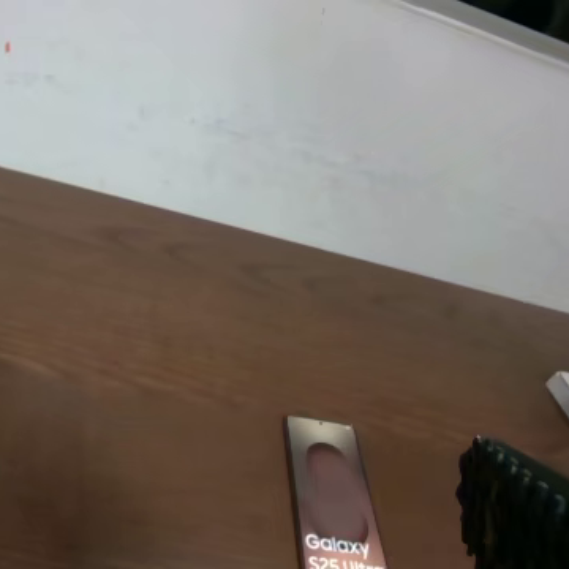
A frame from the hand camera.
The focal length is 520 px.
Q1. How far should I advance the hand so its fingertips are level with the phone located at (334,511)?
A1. 24.8 centimeters forward.

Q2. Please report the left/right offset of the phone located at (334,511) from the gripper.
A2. Approximately 9.8 centimeters right.

